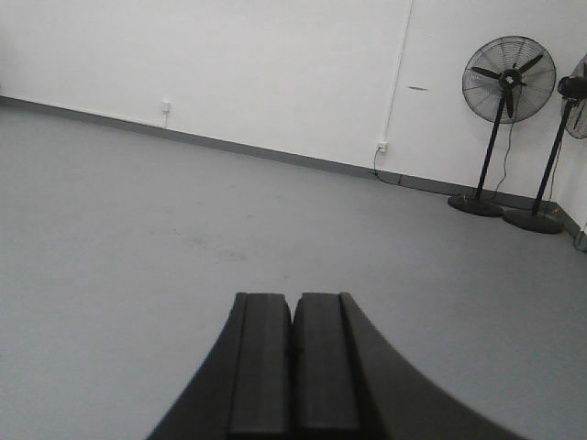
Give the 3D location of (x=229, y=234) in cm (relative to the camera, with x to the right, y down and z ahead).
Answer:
(-33.0, 16.8, 243.1)

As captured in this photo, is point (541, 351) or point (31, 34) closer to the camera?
point (541, 351)

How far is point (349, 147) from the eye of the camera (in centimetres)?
389.0

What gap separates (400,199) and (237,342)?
135.11 inches

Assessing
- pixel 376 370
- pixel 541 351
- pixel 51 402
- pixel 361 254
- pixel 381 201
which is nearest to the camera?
pixel 376 370

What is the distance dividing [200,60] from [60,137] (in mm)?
1362

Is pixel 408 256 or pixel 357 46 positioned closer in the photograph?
pixel 408 256

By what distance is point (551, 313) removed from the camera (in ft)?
6.721

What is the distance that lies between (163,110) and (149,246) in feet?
7.919

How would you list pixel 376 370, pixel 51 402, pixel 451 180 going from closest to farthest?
pixel 376 370 < pixel 51 402 < pixel 451 180

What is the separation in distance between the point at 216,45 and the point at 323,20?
95.2cm

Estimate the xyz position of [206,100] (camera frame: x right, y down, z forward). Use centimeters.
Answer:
(-76.7, -93.3, 413.8)

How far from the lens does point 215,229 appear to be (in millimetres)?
2474

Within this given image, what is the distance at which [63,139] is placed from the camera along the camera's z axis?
3.892 m

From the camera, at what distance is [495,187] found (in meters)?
3.616

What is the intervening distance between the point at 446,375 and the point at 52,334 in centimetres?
131.3

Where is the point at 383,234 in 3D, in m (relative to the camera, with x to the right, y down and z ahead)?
(0.552, 0.188, 2.712)

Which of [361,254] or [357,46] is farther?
[357,46]

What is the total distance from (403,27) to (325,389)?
3.810 meters

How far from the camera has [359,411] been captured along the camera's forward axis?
0.297 ft

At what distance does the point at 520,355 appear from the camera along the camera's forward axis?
171.2 cm

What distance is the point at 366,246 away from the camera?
251.8 cm

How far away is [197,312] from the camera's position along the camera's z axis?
1.708m
